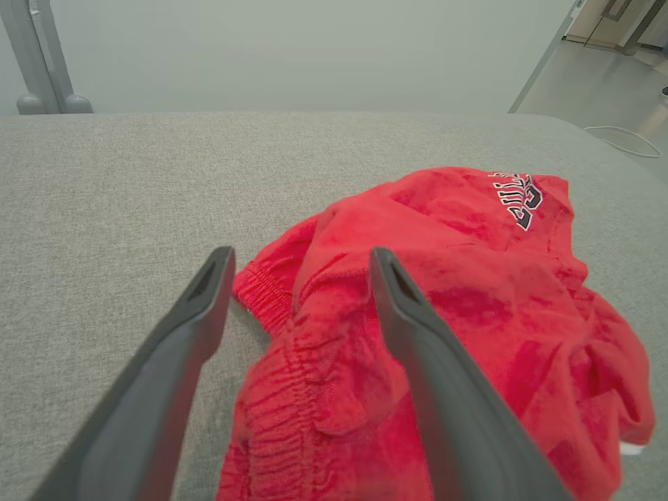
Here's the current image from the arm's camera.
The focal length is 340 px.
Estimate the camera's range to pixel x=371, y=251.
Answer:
0.099 metres
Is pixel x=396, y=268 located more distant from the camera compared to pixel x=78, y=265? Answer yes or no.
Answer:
No
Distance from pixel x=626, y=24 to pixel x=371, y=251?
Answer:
4.385 metres
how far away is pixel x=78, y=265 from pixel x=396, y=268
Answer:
0.169 metres
